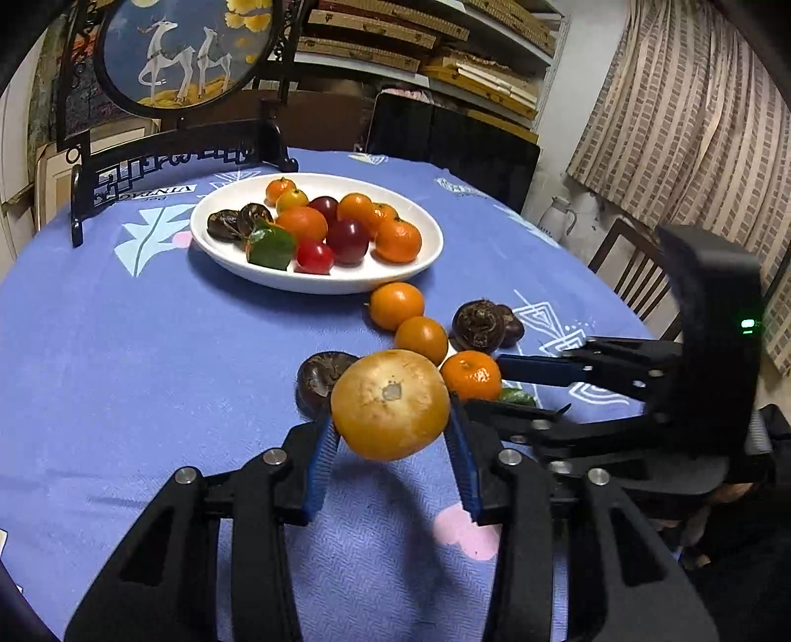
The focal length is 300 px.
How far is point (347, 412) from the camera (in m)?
0.10
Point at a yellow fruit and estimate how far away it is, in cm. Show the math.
Location: (391, 402)
Opposite edges: (336, 428), (443, 381)
Span in pixels = sqrt((443 - 336)**2 + (428 - 381)**2) = 117 px
True span ~ 4.1 cm
Depth = focal length * true span / span in pixels = 300 * 4.1 / 117 = 10.5 cm
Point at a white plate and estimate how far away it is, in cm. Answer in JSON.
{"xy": [364, 277], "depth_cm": 20.7}
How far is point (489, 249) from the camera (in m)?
0.40
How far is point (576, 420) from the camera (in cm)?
20.4
